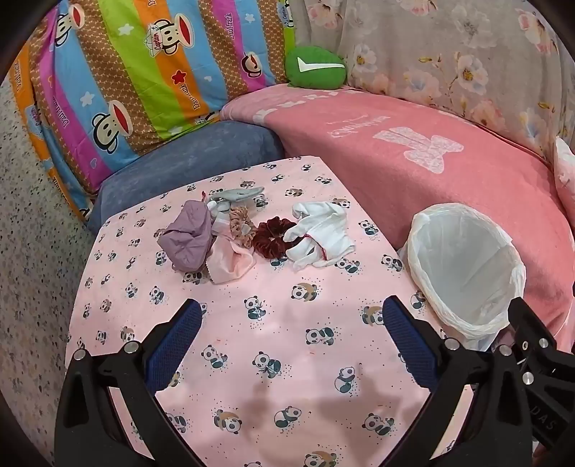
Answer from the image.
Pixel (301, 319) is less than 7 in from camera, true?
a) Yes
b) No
b) No
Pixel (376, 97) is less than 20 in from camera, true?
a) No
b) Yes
a) No
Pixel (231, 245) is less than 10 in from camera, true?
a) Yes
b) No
b) No
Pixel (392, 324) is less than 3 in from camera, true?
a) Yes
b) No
b) No
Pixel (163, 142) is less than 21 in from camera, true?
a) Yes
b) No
b) No
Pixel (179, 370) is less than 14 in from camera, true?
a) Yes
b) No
a) Yes
